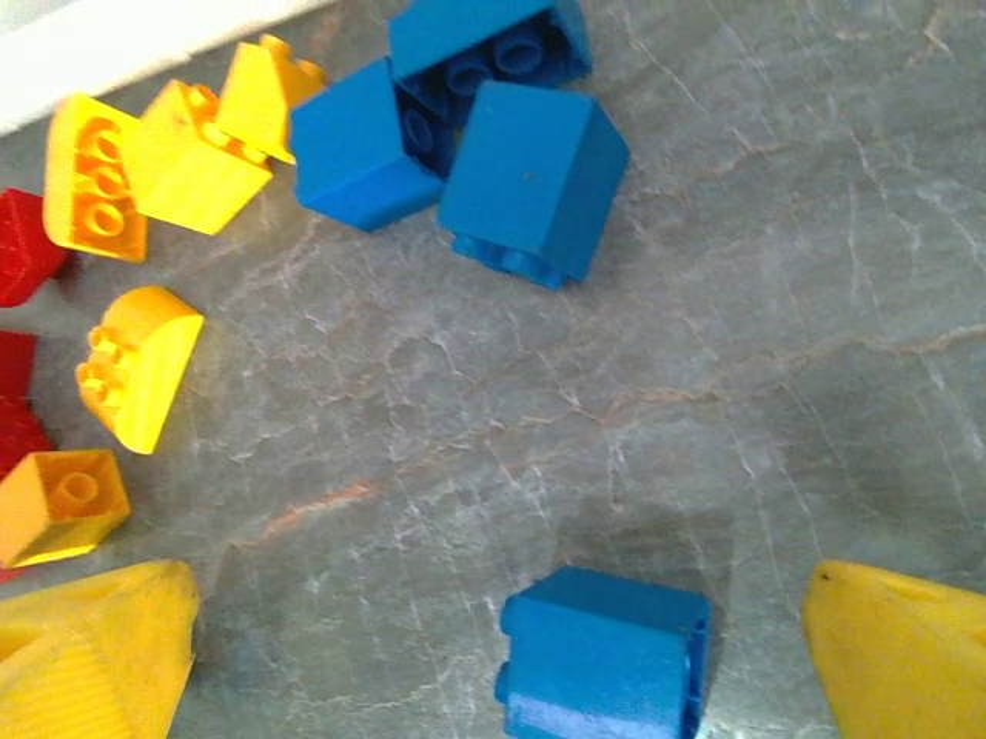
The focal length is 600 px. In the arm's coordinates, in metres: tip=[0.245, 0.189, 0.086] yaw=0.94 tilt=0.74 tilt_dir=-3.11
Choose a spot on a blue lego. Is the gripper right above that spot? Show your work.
Blue lego: pixel (607, 650)
Spot straight below the gripper: (637, 526)
Offset right in the picture ≈ 0.003 m
Offset up in the picture ≈ -0.021 m
Picture right, in the arm's axes = (cos(yaw), sin(yaw)) = (cos(0.94), sin(0.94)) = (0.590, 0.808)
Picture up, in the arm's axes = (-sin(yaw), cos(yaw)) = (-0.808, 0.590)
Move = offset right · picture right + offset up · picture up = 0.003 · (0.590, 0.808) + (-0.021) · (-0.808, 0.590) = (0.019, -0.010) m
Goal = tip + move = (0.245, 0.189) + (0.019, -0.010) = (0.264, 0.179) m
Length of the move = √(0.019² + (-0.010)²) = 0.021 m
Lined up (within 0.02 m)? 0.021 ≥ 0.02, so no
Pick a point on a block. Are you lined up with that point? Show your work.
Block: pixel (543, 157)
Spot straight below the gripper: (637, 526)
Offset right in the picture ≈ -0.010 m
Offset up in the picture ≈ 0.088 m
Picture right, in the arm's axes = (cos(yaw), sin(yaw)) = (cos(0.94), sin(0.94)) = (0.590, 0.808)
Picture up, in the arm's axes = (-sin(yaw), cos(yaw)) = (-0.808, 0.590)
Move = offset right · picture right + offset up · picture up = -0.010 · (0.590, 0.808) + 0.088 · (-0.808, 0.590) = (-0.077, 0.044) m
Goal = tip + move = (0.245, 0.189) + (-0.077, 0.044) = (0.168, 0.233) m
Length of the move = √((-0.077)² + 0.044²) = 0.089 m
Lined up (within 0.02 m)? 0.089 ≥ 0.02, so no
